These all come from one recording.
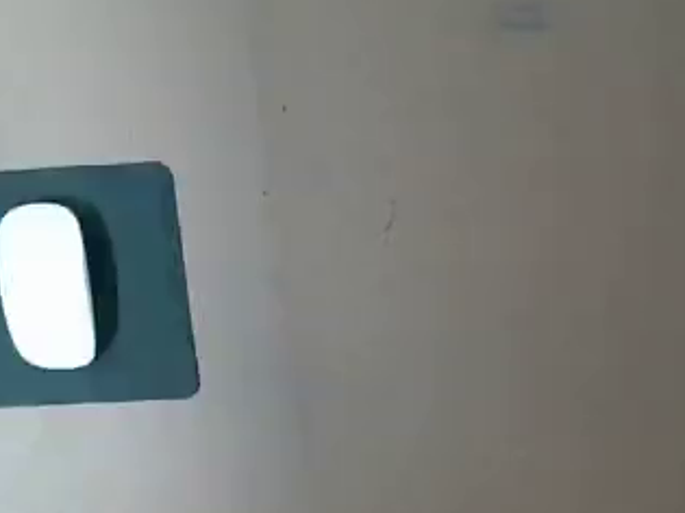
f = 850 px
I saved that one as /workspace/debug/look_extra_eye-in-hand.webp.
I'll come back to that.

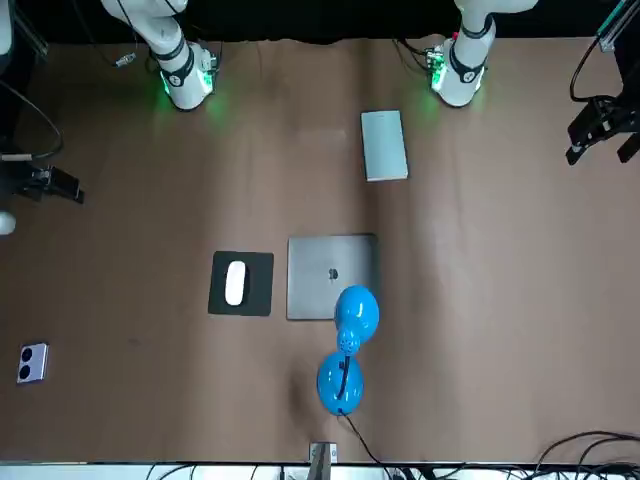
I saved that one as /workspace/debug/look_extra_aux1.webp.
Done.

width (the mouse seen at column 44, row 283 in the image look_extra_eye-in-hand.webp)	6.1 cm
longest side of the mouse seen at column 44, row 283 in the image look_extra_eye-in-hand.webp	11.3 cm
